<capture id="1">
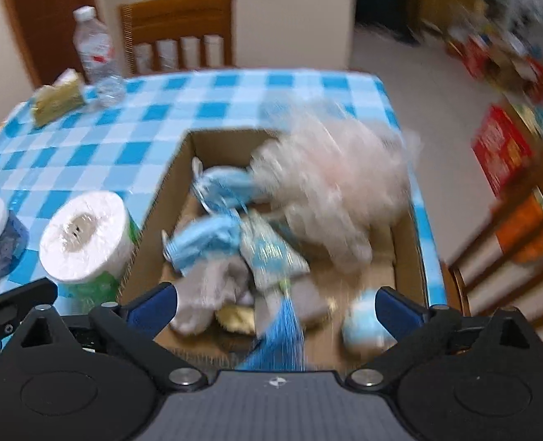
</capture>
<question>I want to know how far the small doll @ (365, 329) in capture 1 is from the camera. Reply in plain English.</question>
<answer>The small doll @ (365, 329) in capture 1 sits about 8.8in away.</answer>
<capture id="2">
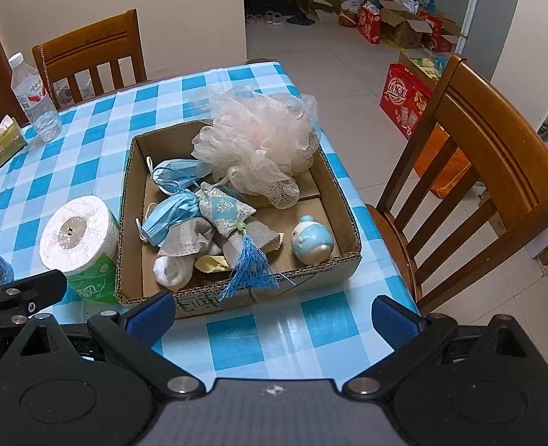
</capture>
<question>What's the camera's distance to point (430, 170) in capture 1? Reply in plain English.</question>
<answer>56.8in or so.</answer>
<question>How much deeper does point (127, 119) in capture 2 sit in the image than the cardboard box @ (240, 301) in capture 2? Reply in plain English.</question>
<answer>Roughly 9.2in farther from the camera.</answer>
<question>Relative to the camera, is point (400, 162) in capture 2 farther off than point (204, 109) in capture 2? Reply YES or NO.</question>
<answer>YES</answer>
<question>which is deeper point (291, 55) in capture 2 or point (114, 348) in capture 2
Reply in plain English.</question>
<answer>That's point (291, 55) in capture 2.</answer>
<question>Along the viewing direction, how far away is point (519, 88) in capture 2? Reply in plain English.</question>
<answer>Roughly 40.9in from the viewpoint.</answer>
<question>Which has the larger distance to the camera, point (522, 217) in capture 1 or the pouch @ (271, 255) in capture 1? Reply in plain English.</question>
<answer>Point (522, 217) in capture 1 is the more distant one.</answer>
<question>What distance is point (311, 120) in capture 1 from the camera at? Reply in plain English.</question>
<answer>It's 10.3in away.</answer>
